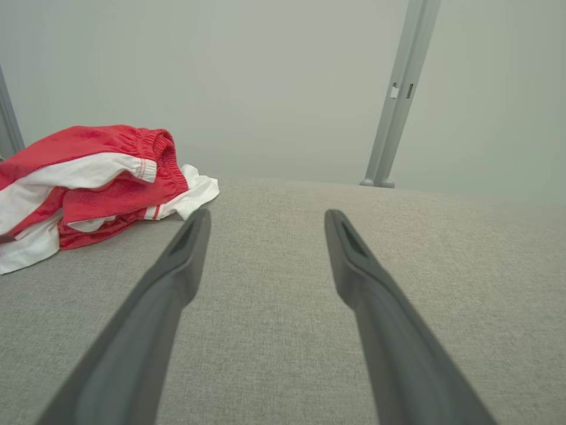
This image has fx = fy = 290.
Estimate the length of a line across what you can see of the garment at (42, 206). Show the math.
Actual span ≈ 10.9 cm
Opposite edges: (24, 149), (57, 251)
Span in the image = √((57 − 24)² + (251 − 149)²) = 107 px
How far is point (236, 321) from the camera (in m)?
0.225
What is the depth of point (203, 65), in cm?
64.8
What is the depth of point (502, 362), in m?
0.203
